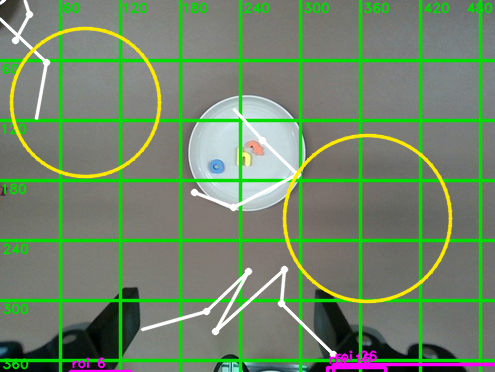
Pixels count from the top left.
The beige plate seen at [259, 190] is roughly 20.0cm across.
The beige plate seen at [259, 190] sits 54.6cm from the camera.
